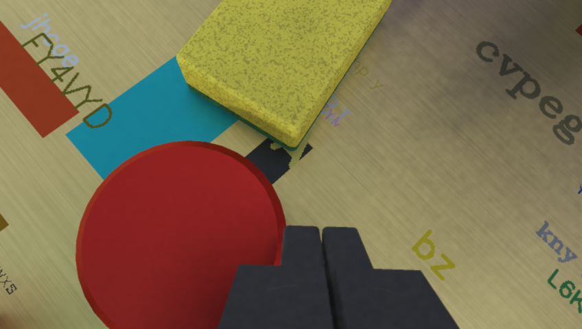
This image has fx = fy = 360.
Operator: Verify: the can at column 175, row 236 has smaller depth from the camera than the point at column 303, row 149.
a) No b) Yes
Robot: b
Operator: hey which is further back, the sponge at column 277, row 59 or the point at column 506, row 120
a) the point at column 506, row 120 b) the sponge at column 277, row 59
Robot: a
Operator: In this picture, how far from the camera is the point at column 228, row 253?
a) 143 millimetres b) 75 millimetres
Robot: a
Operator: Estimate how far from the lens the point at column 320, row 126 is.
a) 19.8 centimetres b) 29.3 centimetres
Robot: a
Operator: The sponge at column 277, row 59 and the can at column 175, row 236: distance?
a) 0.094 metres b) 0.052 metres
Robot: a
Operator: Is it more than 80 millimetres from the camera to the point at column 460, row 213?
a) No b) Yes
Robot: b
